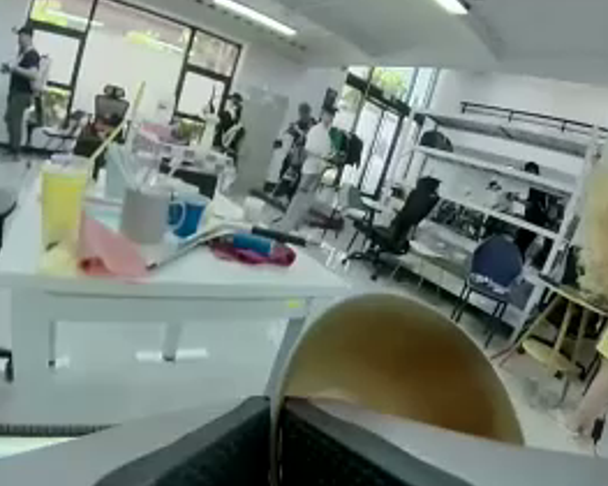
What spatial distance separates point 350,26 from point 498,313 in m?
3.778

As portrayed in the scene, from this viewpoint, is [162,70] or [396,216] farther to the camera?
[162,70]

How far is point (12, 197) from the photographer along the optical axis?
0.884 m

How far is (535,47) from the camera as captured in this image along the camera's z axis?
3.119 meters

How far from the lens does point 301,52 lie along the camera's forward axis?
17.172 ft

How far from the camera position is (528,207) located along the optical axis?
3.259 m

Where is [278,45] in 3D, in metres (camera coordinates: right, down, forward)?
(-0.364, -3.144, 5.043)

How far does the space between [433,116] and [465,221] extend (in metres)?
1.235

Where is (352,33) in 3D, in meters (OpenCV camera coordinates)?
(0.695, -2.809, 4.246)

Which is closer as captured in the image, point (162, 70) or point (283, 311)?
point (283, 311)

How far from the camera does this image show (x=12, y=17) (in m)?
3.113

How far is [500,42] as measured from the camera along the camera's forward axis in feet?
11.031

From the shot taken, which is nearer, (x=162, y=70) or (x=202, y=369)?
(x=202, y=369)

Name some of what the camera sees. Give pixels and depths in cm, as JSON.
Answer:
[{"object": "bowl", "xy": [398, 362], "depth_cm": 14.9}]

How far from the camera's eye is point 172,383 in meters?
1.298

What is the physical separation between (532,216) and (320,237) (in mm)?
2468

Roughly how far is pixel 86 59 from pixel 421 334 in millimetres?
5526

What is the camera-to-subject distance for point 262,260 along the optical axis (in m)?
0.662
